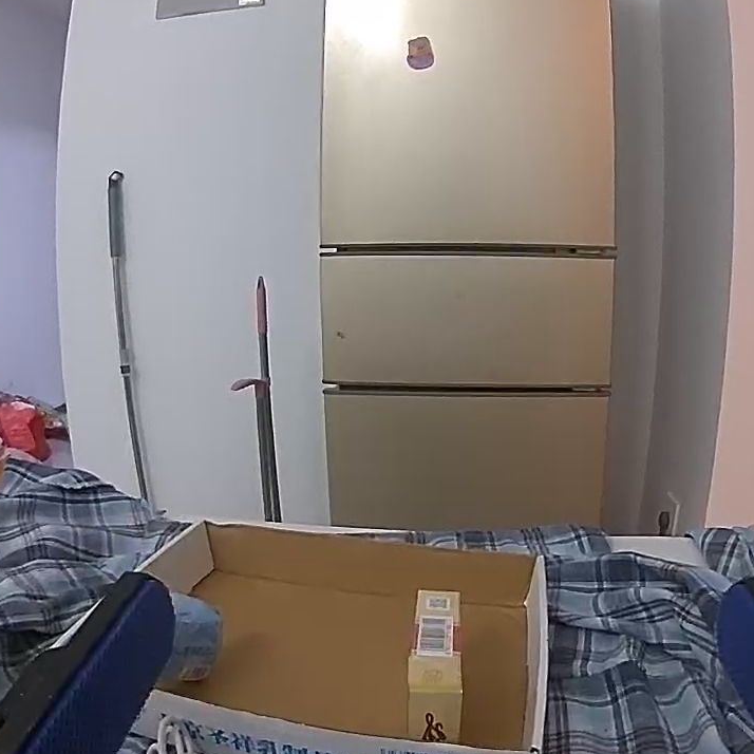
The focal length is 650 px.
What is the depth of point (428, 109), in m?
1.06
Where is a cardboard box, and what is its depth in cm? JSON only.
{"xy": [304, 694], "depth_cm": 32.1}
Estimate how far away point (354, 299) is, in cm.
113.8
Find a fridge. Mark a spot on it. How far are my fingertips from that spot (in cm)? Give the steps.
Where the fingertips would meet: at (445, 570), depth ~ 12.9 cm
Fridge: at (469, 22), depth ~ 102.2 cm
Forward = object depth - fingertip depth = 102.2 - 12.9 = 89.3 cm
Right of the fingertips ~ 5.1 cm
Down from the fingertips ~ -69.1 cm
Distance = sqrt(forward**2 + right**2 + down**2) = sqrt(89.3**2 + 5.1**2 + (-69.1)**2) = 113.0 cm
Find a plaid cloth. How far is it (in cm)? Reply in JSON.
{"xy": [651, 732], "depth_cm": 28.3}
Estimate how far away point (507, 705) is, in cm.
31.6
